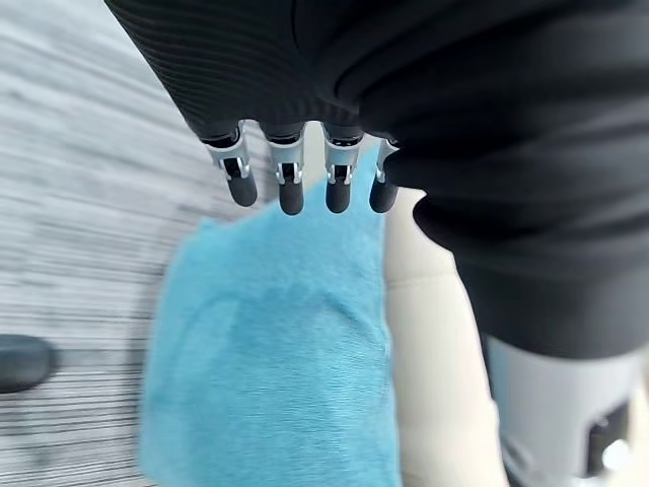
Q: What's the depth to the spot at pixel 224,27, in centimetres?
A: 6.4 cm
Q: What's the depth to the spot at pixel 207,93, in centimetres?
A: 8.7 cm
Q: What's the depth to the spot at pixel 356,112, in centimetres?
A: 7.8 cm
Q: What's the depth to the spot at pixel 299,440, in centimetres?
A: 25.4 cm
Q: What's the depth to the spot at pixel 561,28, in centimetres?
A: 4.0 cm
